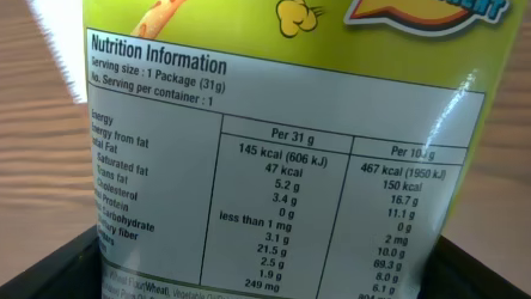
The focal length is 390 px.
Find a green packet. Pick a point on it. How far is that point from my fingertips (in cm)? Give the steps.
Where the fingertips would meet: at (254, 242), depth ≈ 9.5 cm
Green packet: at (304, 12), depth ≈ 6.4 cm
Forward = object depth - fingertip depth = 6.4 - 9.5 = -3.1 cm
Right of the fingertips ≈ 0.9 cm
Down from the fingertips ≈ -4.9 cm
Distance = √(forward² + right² + down²) = √((-3.1)² + 0.9² + (-4.9)²) = 5.9 cm
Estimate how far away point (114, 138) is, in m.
0.072
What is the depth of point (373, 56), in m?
0.065
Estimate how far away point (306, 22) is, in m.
0.064
